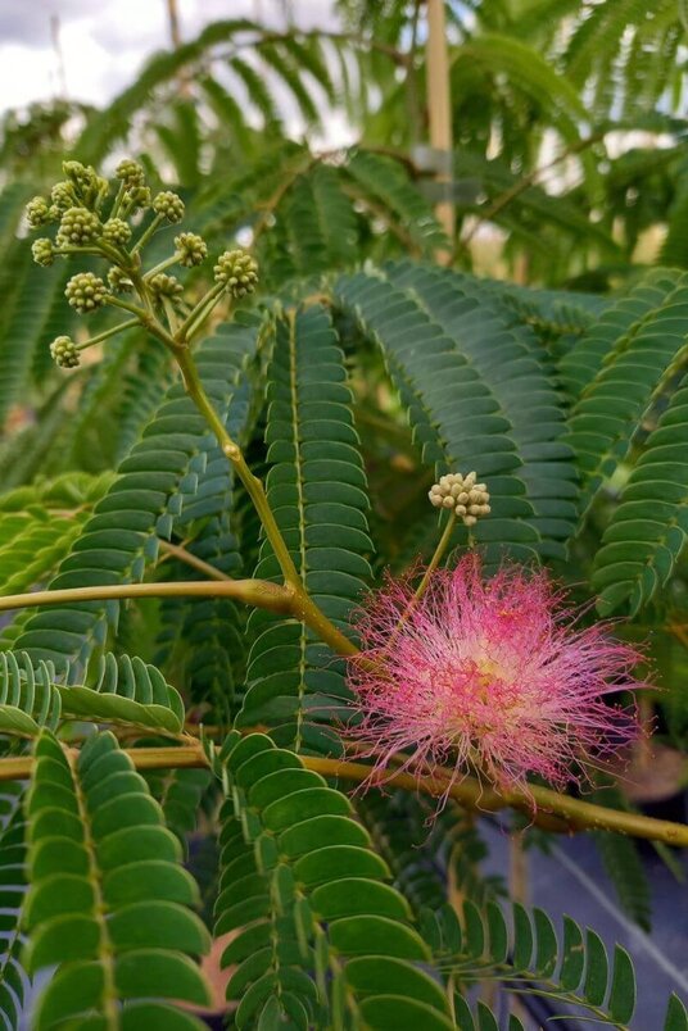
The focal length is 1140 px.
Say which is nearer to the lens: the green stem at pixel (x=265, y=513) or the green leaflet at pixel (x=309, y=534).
green stem
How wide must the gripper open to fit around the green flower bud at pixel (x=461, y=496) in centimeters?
1.1
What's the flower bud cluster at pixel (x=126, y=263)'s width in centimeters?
3.7
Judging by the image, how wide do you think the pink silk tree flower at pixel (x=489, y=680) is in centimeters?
5.1
